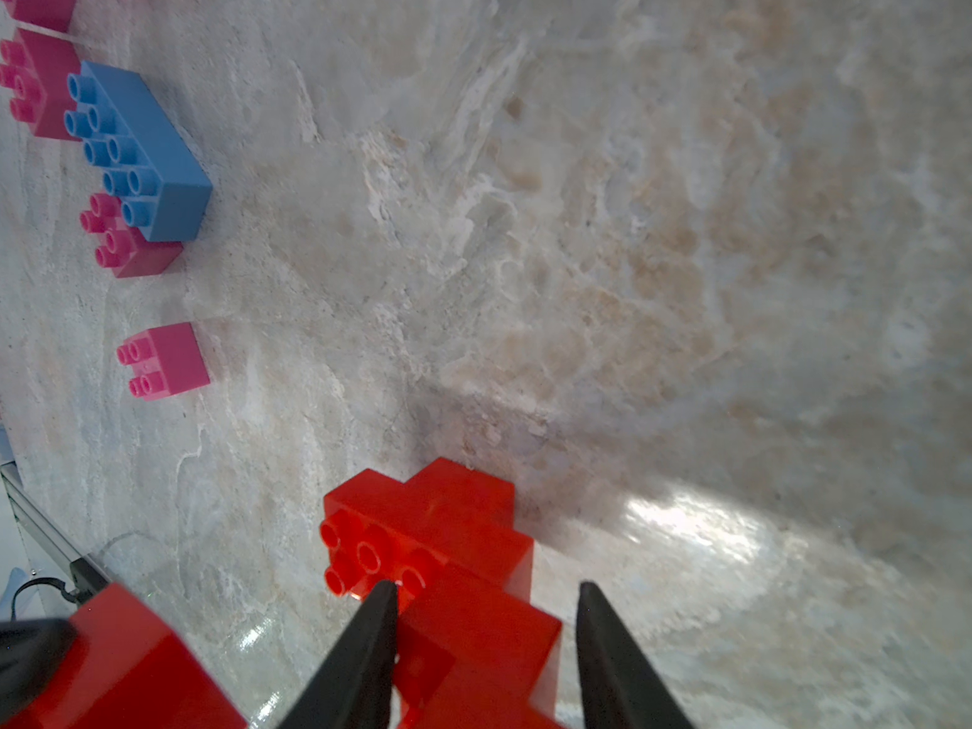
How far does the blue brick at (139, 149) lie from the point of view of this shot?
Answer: About 6.5 inches.
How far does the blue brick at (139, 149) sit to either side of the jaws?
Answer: 5.6 inches left.
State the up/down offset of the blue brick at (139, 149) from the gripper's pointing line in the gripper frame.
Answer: 3.3 inches up.
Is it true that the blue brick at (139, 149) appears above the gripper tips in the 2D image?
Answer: Yes.
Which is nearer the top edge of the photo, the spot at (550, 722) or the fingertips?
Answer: The fingertips.
